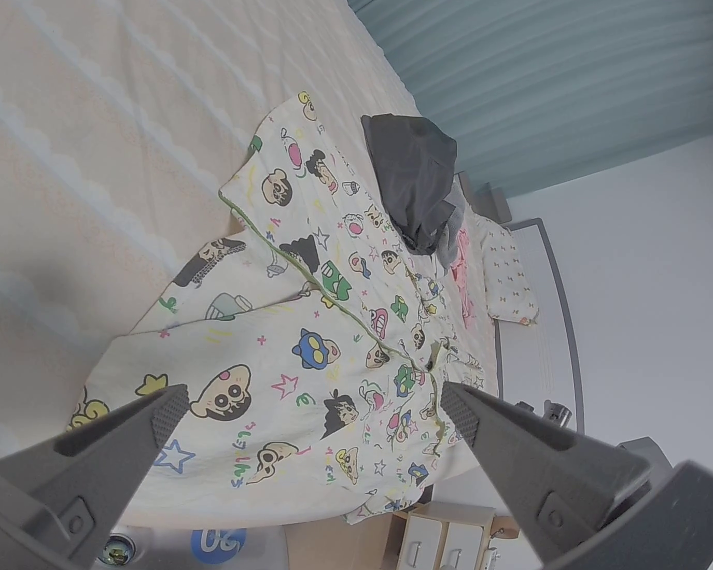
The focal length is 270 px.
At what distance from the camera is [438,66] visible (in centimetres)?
119.4

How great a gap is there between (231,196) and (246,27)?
29.7cm

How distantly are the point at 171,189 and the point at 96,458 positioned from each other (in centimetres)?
19.2

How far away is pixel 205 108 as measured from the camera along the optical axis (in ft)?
0.65

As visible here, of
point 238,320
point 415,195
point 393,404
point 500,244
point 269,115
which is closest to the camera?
point 238,320

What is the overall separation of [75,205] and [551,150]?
2313mm

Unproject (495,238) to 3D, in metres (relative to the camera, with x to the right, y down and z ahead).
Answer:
(0.874, -0.272, 1.600)

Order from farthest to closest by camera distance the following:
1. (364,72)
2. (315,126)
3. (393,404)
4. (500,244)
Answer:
(500,244) → (364,72) → (393,404) → (315,126)

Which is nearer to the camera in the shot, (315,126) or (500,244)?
(315,126)

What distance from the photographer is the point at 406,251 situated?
20.15 inches

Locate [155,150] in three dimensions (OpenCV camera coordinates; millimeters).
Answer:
(-154, -103, 156)

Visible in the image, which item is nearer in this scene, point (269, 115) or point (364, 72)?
point (269, 115)

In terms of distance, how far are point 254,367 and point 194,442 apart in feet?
0.23

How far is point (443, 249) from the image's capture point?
0.64m

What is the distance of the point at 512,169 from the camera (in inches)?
70.34

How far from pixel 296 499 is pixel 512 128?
2.05 m

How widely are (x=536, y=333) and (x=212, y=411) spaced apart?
1.71 m

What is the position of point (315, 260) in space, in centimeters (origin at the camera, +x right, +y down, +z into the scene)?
(-4.4, -2.5, 28.2)

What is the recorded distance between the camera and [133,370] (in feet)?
0.42

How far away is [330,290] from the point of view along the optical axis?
29.8 cm

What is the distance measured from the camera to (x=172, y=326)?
155 millimetres

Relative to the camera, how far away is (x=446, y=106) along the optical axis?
141.1 centimetres

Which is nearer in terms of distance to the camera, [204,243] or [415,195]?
[204,243]
